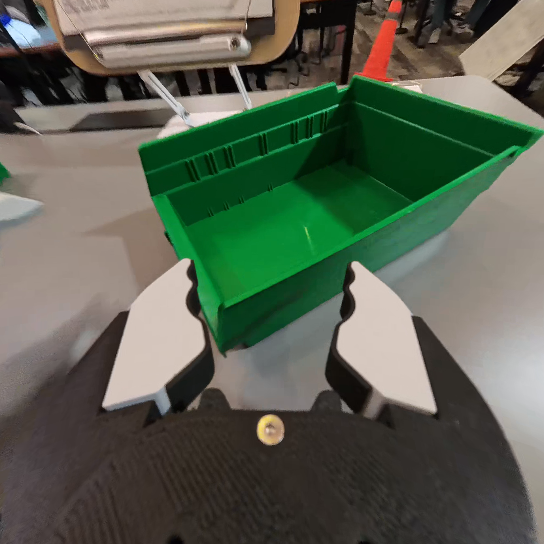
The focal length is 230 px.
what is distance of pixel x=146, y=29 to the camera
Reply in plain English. 0.290 meters.
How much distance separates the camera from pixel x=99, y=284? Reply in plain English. 0.256 meters from the camera.
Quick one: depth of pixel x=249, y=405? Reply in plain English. Looks like 0.176 meters.
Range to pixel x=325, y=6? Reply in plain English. I'd say 1.243 meters.
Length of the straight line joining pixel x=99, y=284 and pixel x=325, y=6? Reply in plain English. It's about 1.826 meters.
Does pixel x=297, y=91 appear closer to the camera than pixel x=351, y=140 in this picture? No
